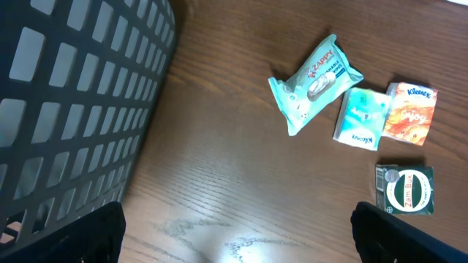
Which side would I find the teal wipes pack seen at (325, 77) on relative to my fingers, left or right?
right
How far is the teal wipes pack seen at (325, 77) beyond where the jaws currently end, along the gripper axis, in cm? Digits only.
22.5
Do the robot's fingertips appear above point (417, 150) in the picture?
no
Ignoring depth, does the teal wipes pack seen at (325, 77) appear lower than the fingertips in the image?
no
